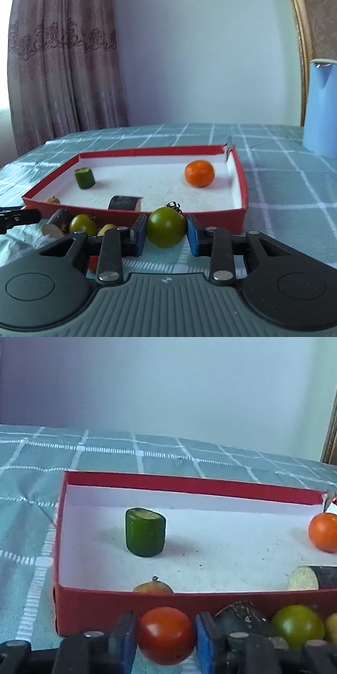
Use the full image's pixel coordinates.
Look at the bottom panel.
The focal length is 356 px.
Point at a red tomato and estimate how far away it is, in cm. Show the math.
Pixel: (165, 635)
Opposite edges: (166, 606), (166, 665)
Size in pixels = 665 − 606 = 59 px
True size ≈ 2.3 cm
Distance from the camera = focal length × true size / size in pixels = 356 × 2.3 / 59 = 13.9 cm
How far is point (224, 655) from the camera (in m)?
0.102
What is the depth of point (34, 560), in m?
0.247
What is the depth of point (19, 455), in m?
0.455
